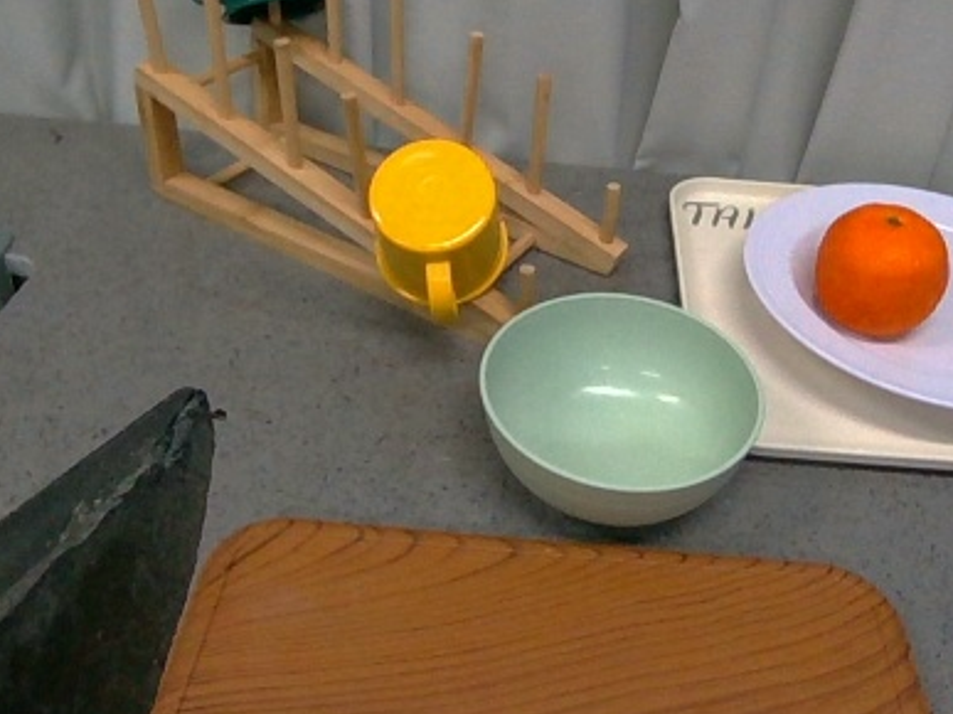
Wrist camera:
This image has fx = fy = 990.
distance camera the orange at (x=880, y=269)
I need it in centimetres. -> The orange at (x=880, y=269) has a depth from the camera of 55.8 cm.
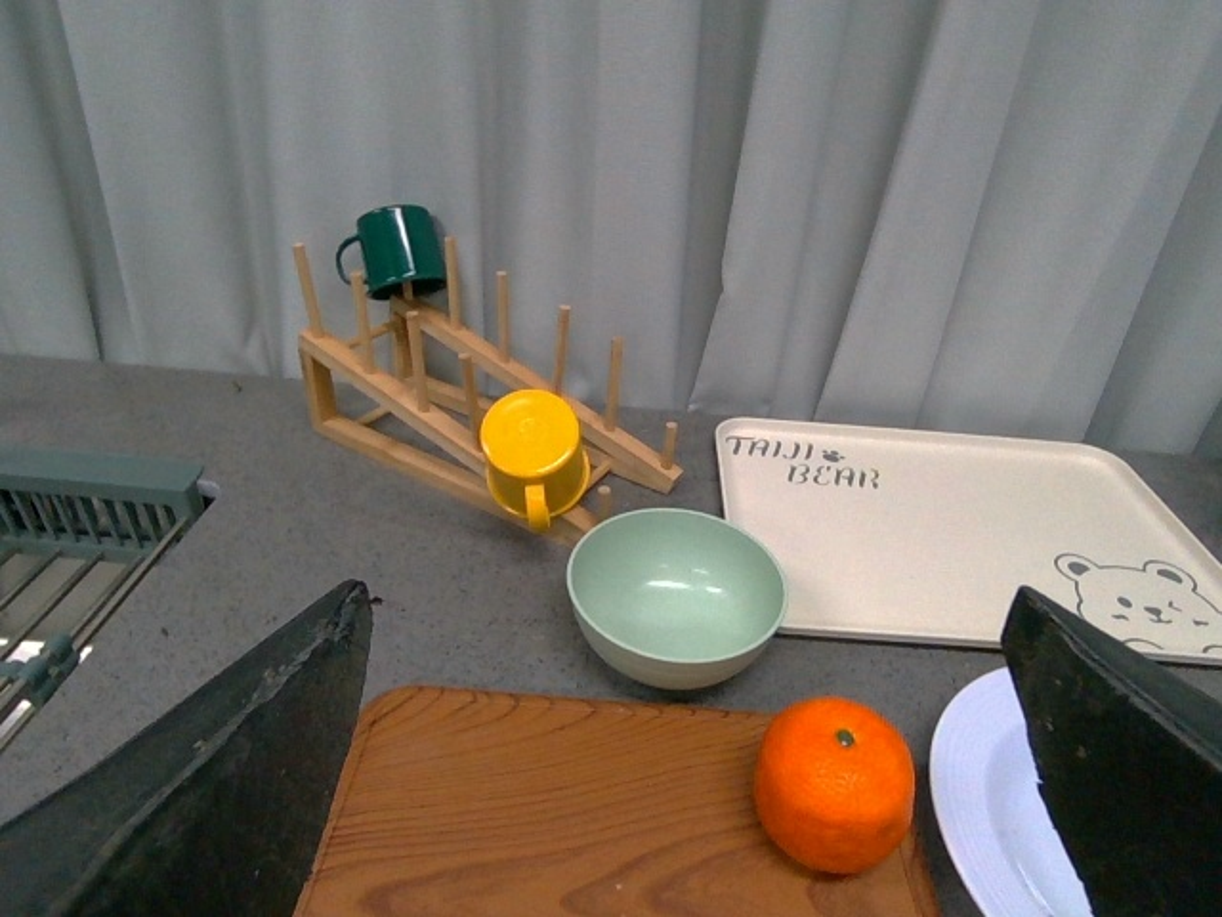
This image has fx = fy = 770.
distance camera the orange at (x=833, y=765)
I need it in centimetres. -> The orange at (x=833, y=765) has a depth from the camera of 34.5 cm.
